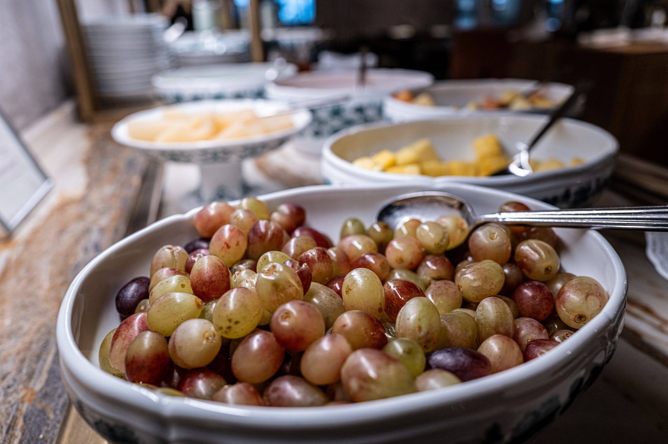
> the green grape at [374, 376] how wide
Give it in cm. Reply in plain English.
2.1cm
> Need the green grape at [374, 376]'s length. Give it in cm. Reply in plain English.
It's 3.0cm long.
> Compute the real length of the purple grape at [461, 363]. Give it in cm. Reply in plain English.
2.8cm or so.
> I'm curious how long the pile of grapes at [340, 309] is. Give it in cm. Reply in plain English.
Estimated 25.9cm.
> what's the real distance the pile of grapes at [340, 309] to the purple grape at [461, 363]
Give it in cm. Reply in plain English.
Straight line: 7.3cm.
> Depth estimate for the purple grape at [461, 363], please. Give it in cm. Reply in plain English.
Maybe 27.2cm.
